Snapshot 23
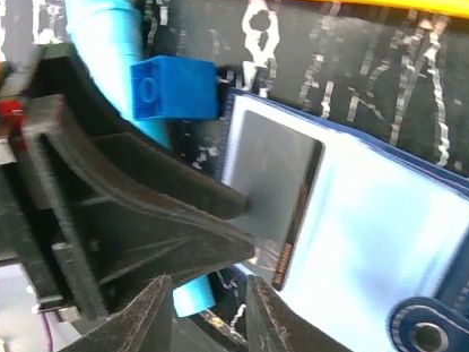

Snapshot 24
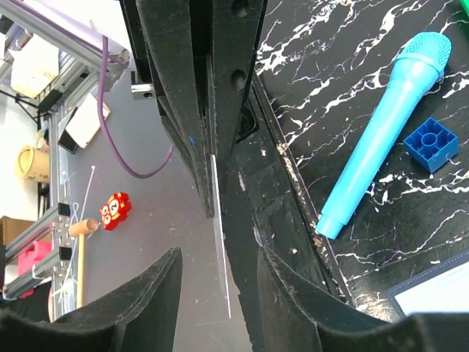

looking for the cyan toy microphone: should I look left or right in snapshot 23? left
